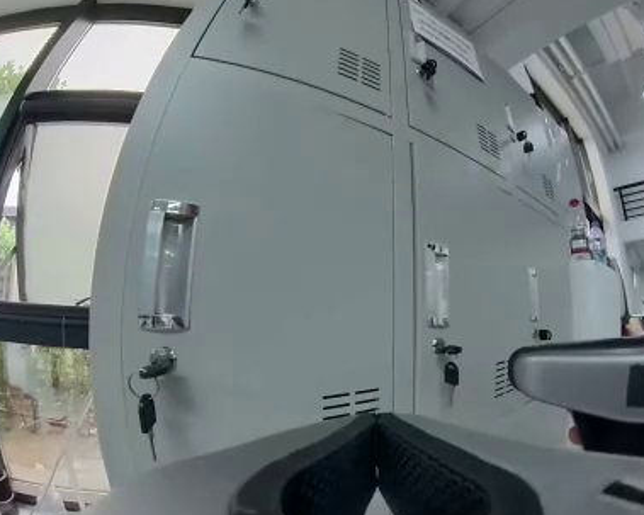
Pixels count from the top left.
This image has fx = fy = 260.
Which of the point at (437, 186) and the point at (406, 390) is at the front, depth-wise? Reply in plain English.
Should be the point at (406, 390).
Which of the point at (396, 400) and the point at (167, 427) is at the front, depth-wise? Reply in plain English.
Should be the point at (167, 427).
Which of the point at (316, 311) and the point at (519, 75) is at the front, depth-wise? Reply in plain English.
Should be the point at (316, 311).
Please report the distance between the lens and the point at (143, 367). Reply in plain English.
It's 18.0 cm away.
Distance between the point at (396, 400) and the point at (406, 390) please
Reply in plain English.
Close to 1.8 cm.
